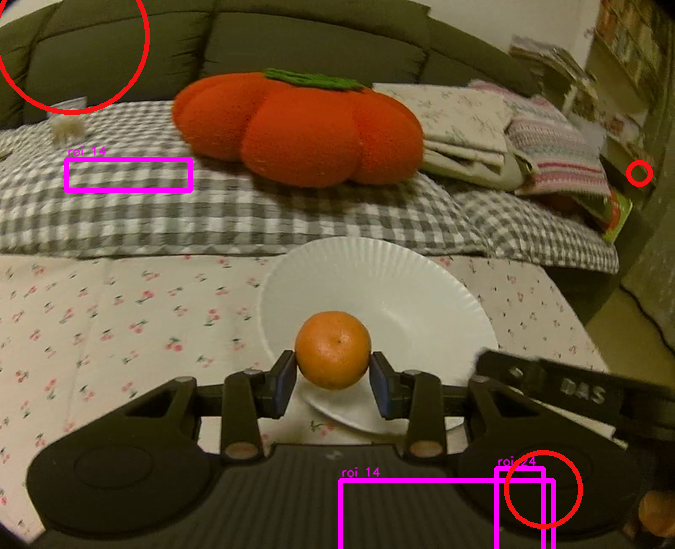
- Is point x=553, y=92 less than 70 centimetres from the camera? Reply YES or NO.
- NO
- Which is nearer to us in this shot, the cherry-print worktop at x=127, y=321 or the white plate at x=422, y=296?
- the cherry-print worktop
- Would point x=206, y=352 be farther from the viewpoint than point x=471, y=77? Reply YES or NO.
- NO
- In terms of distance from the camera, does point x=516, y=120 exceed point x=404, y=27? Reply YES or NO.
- NO
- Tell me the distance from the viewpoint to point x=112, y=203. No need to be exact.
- 27 centimetres
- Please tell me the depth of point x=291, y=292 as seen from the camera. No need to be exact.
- 26 centimetres
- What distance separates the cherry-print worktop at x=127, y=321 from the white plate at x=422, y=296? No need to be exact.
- 28 centimetres
